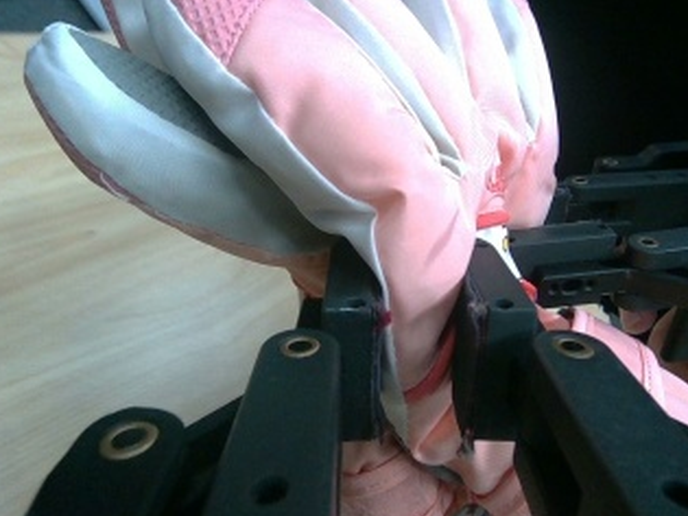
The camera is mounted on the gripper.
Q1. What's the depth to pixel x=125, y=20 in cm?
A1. 8.4 cm

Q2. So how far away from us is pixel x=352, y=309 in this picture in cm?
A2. 7.9 cm

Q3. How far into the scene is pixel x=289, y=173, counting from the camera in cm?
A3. 8.1 cm

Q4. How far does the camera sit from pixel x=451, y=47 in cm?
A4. 9.0 cm

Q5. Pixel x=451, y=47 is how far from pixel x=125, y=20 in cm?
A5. 5.9 cm

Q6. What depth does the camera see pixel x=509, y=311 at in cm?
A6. 7.5 cm

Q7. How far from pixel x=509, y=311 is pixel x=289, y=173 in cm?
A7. 4.3 cm

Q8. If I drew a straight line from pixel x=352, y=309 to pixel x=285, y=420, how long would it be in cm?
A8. 2.6 cm

